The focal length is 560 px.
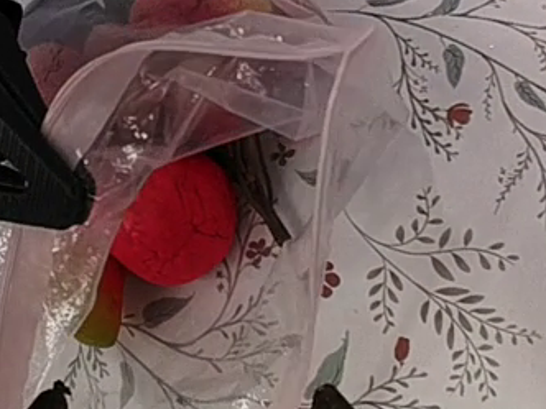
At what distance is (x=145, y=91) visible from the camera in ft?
0.523

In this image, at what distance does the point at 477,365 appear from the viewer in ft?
0.654

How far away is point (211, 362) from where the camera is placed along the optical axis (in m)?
0.252

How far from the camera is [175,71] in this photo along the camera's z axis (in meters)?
0.162

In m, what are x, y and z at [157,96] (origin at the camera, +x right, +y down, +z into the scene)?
(-0.034, -0.032, 0.162)

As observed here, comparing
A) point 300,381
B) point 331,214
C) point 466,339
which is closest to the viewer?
point 466,339

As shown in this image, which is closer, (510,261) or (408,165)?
(510,261)

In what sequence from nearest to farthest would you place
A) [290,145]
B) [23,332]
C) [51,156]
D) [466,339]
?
[51,156] < [23,332] < [466,339] < [290,145]

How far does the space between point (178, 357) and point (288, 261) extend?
0.231 feet

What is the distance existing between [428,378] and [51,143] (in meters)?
0.160

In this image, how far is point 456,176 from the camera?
230mm

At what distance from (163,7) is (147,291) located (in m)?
0.147

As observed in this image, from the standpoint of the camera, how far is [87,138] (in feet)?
0.490

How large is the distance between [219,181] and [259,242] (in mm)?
35

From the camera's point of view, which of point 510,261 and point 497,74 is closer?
point 510,261

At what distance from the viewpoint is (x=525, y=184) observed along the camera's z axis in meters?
0.213

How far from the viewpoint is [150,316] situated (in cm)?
27.8

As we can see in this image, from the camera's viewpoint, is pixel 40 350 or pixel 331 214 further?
pixel 331 214

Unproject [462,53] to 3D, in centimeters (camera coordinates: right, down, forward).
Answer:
(9.0, -6.7, 24.6)

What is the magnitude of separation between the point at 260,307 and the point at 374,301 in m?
0.053

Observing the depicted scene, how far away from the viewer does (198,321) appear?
0.865ft

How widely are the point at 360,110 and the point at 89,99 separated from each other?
14.8cm

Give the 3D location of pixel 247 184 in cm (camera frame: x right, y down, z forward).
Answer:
(-1.3, -1.0, 27.8)
